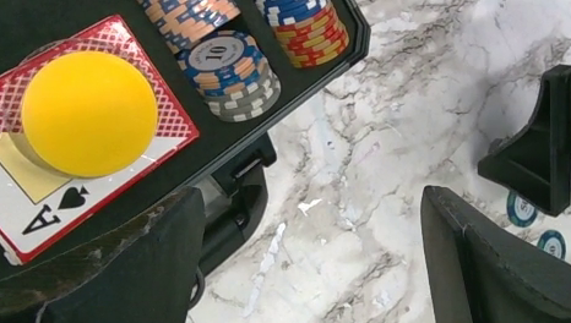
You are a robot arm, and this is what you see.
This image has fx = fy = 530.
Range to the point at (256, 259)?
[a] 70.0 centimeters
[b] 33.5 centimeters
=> [b]
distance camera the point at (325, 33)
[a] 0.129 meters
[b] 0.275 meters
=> [b]
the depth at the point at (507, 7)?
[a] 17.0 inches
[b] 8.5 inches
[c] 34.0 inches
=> [a]
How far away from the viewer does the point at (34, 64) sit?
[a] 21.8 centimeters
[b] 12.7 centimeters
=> [a]
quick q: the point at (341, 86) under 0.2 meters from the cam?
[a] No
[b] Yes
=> [a]
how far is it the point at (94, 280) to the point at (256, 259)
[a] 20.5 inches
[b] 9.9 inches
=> [b]
